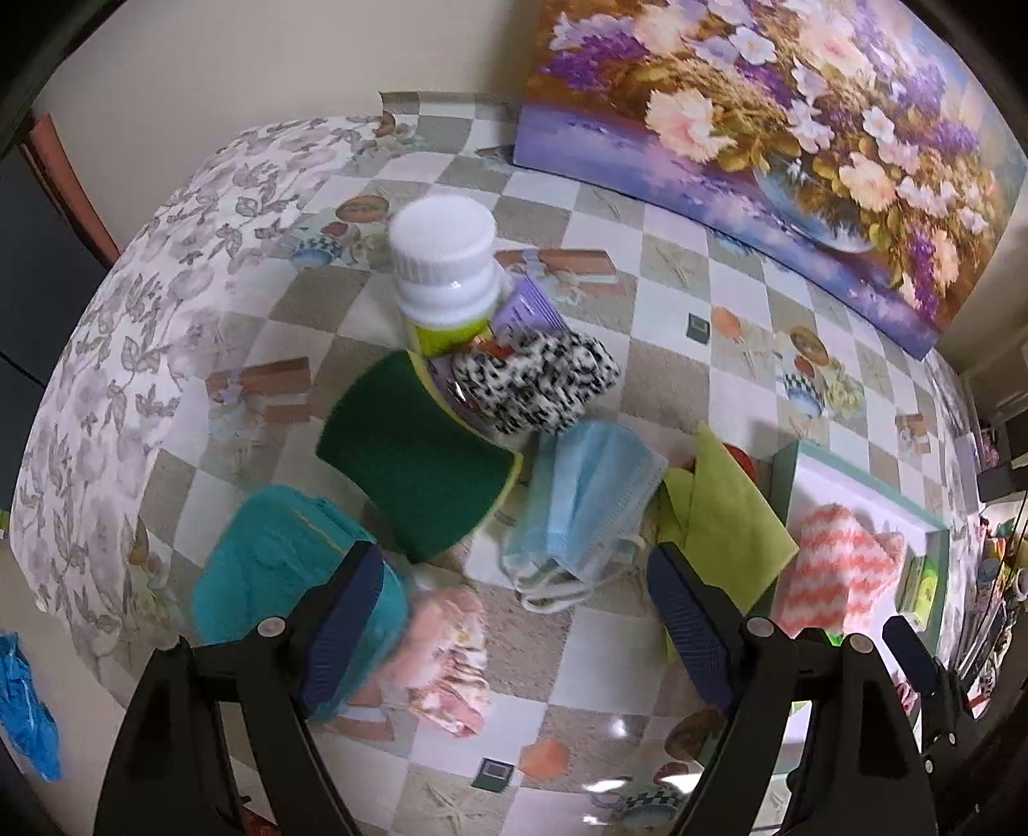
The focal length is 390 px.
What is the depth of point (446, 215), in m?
0.16
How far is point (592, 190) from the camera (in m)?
0.32
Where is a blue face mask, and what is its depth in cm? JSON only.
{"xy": [594, 483], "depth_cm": 20.4}
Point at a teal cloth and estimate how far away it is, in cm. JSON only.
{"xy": [283, 544], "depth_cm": 12.2}
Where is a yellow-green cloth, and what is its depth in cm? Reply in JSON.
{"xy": [712, 512], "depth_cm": 20.4}
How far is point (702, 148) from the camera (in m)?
0.26
